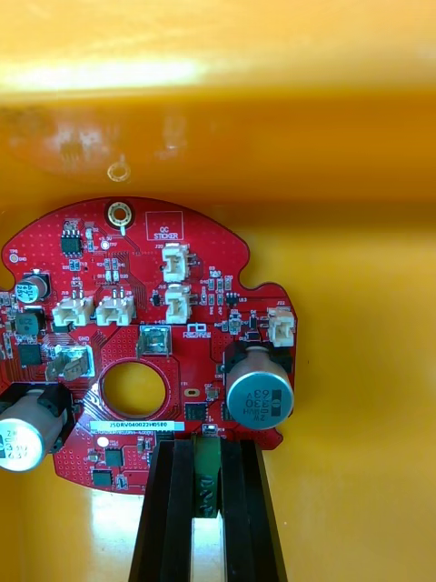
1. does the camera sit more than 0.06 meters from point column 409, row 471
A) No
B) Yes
B
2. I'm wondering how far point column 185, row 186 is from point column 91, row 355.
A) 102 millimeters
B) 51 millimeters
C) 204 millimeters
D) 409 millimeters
B
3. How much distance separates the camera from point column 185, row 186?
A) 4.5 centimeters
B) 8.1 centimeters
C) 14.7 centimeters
B
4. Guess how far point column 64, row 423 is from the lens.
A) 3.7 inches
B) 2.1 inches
A
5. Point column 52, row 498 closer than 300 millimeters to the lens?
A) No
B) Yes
B
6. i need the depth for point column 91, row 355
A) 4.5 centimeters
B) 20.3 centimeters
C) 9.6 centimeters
C
